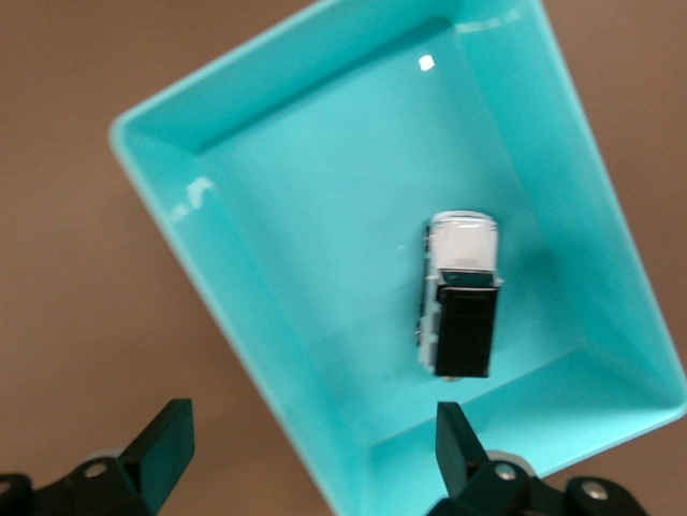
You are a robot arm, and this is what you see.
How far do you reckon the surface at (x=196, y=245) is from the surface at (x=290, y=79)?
13.1 centimetres

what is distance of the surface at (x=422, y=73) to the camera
31.9 centimetres

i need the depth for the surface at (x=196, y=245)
26.5 centimetres

